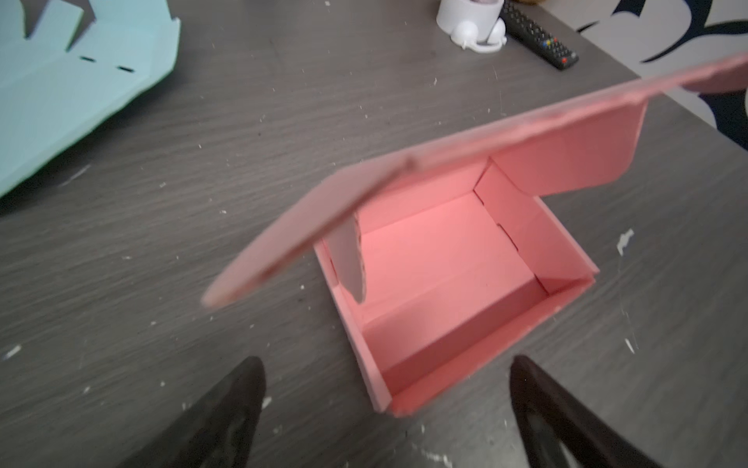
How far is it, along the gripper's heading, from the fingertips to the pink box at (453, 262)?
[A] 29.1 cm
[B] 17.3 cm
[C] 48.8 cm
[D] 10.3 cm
D
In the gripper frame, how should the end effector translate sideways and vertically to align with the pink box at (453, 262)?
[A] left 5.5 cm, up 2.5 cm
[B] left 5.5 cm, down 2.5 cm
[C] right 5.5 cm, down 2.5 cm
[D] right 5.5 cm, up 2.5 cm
C
